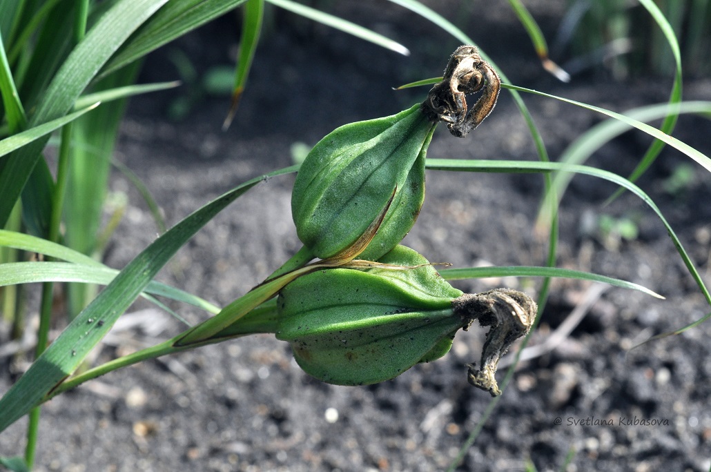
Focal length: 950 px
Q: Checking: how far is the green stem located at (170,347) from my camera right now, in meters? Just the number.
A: 0.193
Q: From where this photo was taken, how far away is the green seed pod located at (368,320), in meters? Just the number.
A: 0.176
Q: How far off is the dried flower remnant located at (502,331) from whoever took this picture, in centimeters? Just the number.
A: 17.3
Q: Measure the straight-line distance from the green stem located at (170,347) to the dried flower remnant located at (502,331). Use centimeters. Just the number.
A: 6.8
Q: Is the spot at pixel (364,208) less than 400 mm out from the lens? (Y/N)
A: Y.
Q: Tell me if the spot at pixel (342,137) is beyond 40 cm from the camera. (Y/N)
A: N.
